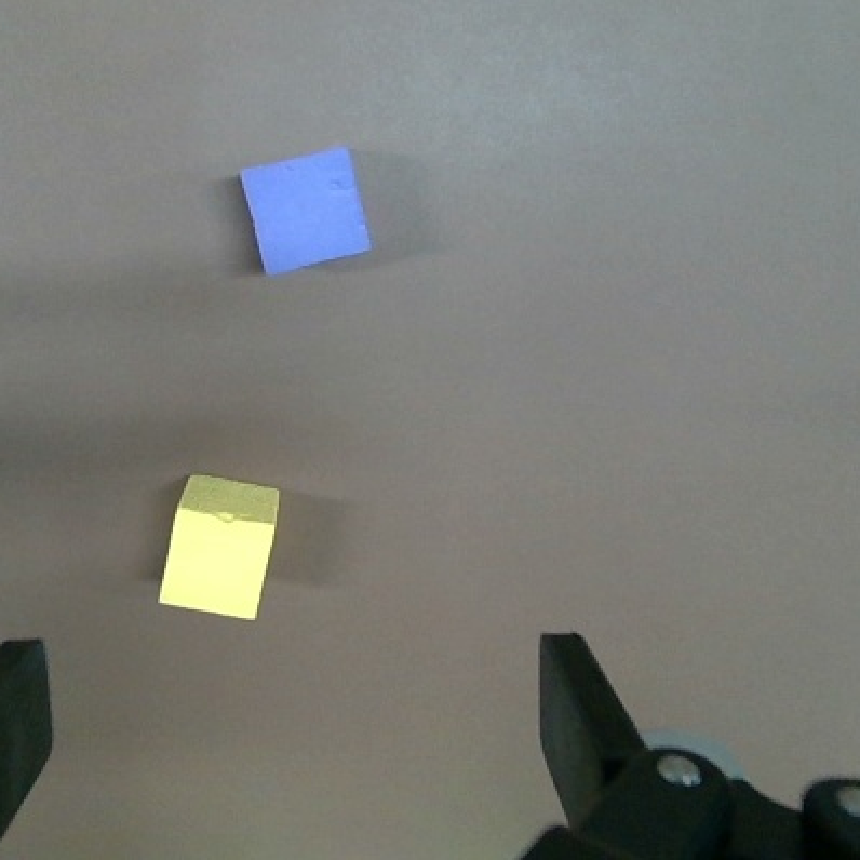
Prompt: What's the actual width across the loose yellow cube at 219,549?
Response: 6.1 centimeters.

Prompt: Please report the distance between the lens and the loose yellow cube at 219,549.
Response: 49.1 centimeters.

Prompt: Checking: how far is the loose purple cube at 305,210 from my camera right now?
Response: 45.3 centimeters.

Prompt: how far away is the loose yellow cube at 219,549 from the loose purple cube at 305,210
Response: 20.4 centimeters.

